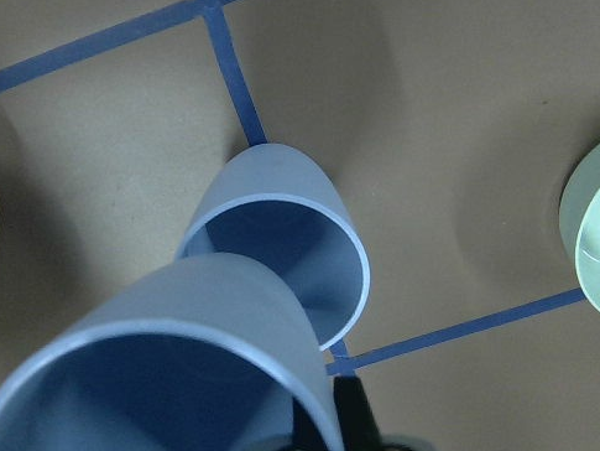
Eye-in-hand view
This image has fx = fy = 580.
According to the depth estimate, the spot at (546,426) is 16.0 inches from the camera.
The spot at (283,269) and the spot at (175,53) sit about 4.8 inches from each other.
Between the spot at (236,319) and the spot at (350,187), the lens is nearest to the spot at (236,319).
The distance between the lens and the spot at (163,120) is 11.9 inches.
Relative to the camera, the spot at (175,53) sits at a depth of 11.3 inches.
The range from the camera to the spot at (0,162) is 12.0 inches.
